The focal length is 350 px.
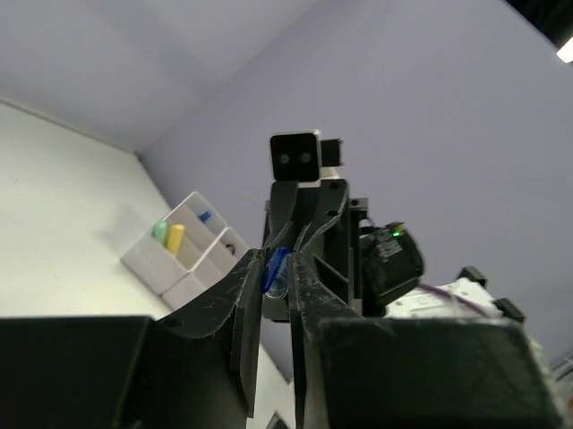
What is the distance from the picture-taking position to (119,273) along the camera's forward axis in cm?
54.6

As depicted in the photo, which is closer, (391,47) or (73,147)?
(73,147)

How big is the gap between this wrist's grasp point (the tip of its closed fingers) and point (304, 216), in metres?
0.11

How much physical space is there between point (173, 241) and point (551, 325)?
77.6 centimetres

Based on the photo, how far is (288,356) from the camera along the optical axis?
33.34 inches

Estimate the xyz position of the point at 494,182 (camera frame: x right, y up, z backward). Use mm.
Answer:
(454, 81, -767)

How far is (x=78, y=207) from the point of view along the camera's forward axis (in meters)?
0.57

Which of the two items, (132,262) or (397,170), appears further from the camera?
(397,170)

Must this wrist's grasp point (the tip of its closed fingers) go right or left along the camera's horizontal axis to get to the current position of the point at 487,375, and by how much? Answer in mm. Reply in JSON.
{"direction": "right", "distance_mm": 23}

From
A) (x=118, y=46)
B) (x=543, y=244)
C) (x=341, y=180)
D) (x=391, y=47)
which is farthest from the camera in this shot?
(x=391, y=47)

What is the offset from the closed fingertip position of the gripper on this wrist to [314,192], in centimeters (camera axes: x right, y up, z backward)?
(2.6, 3.7, -12.1)

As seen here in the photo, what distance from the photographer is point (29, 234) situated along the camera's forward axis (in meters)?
0.44

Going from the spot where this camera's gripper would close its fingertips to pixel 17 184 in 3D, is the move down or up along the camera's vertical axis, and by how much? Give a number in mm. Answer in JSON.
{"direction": "up", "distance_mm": 65}

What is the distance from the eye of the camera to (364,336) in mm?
33

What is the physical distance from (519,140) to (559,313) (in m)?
0.38

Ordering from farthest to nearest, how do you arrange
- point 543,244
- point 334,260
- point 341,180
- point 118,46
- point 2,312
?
1. point 543,244
2. point 118,46
3. point 2,312
4. point 341,180
5. point 334,260

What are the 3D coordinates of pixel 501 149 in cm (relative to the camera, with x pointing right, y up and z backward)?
(47.1, 15.5, -76.9)

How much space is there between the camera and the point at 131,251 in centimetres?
56.8

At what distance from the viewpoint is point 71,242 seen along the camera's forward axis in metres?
0.50

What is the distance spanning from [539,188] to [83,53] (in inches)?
37.40

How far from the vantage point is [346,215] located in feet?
0.81

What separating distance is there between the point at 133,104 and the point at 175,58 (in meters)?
0.15

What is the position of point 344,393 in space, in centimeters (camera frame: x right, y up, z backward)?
(0.5, -1.5, -3.0)

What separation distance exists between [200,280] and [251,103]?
51.6 centimetres

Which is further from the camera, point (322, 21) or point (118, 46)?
point (322, 21)

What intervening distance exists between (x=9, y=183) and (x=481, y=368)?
1.953ft

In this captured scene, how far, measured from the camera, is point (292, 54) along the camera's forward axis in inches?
35.66
